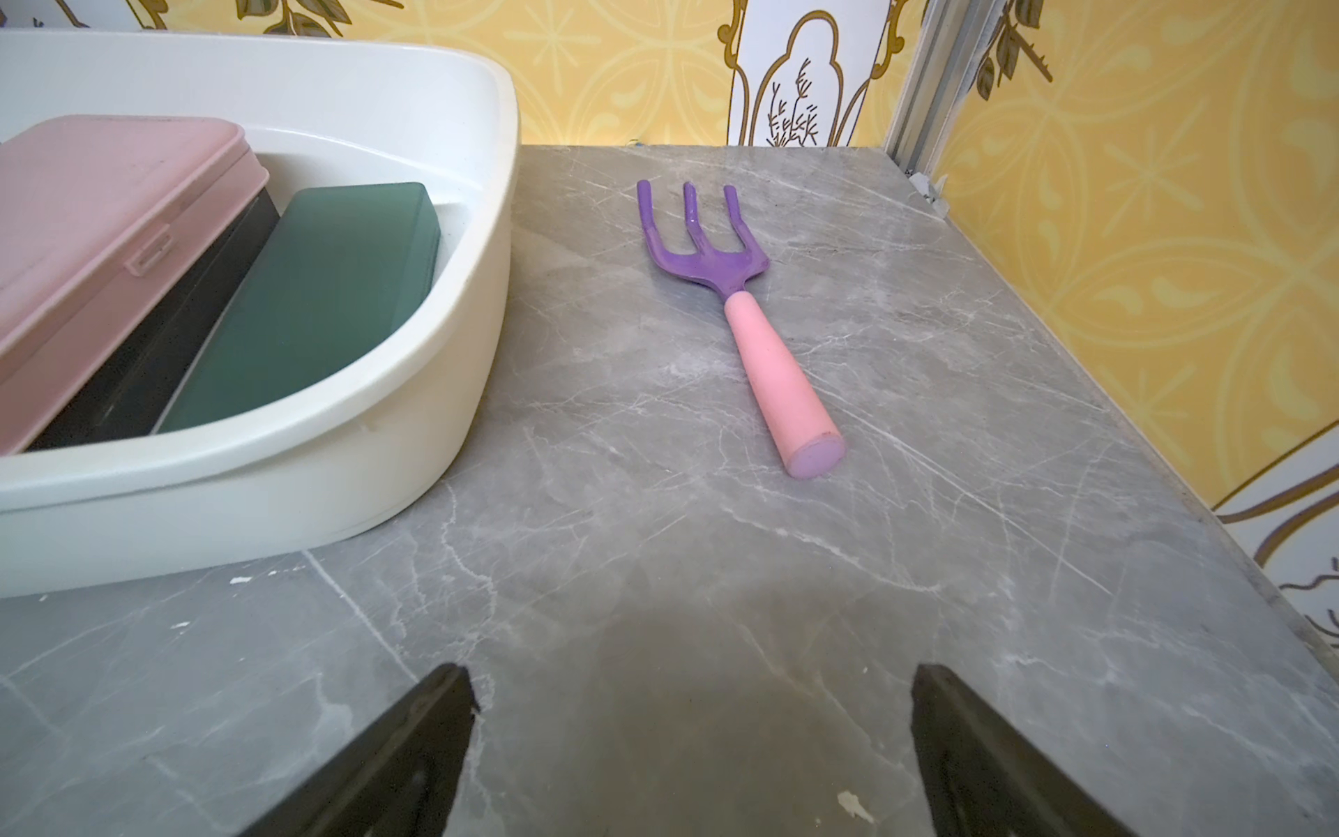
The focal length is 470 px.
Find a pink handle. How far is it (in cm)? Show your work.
Pixel: (806, 437)
Edges: (755, 395), (803, 371)
Size in pixels = √((803 - 755)² + (395 - 371)²) = 54 px
Physical size ≈ 2.3 cm
Distance from the camera = focal length · physical size / size in pixels = 470 · 2.3 / 54 = 20.0 cm
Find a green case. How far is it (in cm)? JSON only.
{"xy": [337, 283], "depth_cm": 21.7}
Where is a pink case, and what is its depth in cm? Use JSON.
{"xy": [123, 193], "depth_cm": 19.7}
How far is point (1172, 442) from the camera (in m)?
0.28
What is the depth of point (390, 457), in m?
0.15
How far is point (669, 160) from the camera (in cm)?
39.1
